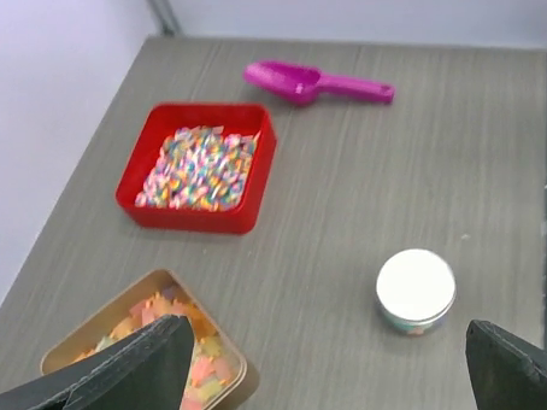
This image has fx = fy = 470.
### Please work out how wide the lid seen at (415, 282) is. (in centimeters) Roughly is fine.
Maybe 8 cm.

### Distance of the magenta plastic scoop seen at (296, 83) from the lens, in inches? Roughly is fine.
Roughly 28 in from the viewpoint.

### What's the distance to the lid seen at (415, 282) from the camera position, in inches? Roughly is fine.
The camera is 20 in from the lid seen at (415, 282).

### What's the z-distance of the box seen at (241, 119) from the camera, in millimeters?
About 696 mm from the camera.

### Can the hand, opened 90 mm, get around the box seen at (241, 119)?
no

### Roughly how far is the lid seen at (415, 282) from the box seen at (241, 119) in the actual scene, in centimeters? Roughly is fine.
Somewhere around 38 cm.

